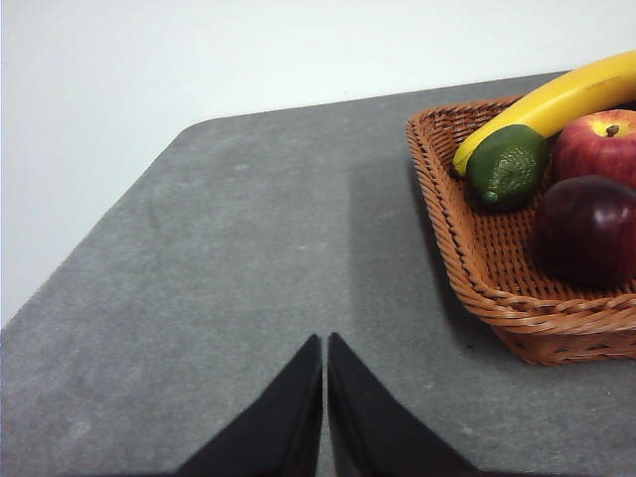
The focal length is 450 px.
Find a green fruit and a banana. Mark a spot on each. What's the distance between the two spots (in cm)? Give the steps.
Green fruit: at (509, 163), depth ≈ 32.8 cm
Banana: at (603, 83), depth ≈ 35.9 cm
Offset across the image ≈ 11.1 cm
Depth offset = 35.9 − 32.8 = 3.1 cm
Total distance = √(offset across the image² + depth offset²) = √(11.1² + 3.1²) = 11.5 cm
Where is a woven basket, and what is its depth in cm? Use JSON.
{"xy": [553, 322], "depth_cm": 19.6}
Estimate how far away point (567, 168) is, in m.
0.31
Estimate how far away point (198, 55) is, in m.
0.68
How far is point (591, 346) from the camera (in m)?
0.23
